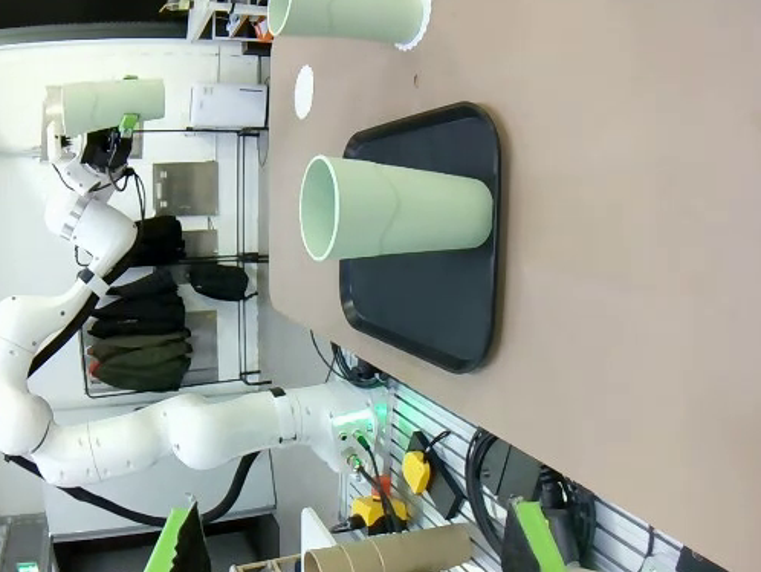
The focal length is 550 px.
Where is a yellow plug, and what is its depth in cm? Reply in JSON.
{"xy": [417, 471], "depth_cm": 87.1}
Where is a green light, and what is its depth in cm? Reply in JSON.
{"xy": [26, 568], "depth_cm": 402.0}
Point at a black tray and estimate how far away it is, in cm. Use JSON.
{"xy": [424, 303], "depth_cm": 59.8}
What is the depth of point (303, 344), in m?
3.495
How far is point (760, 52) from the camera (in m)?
0.215
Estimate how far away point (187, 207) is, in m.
4.046
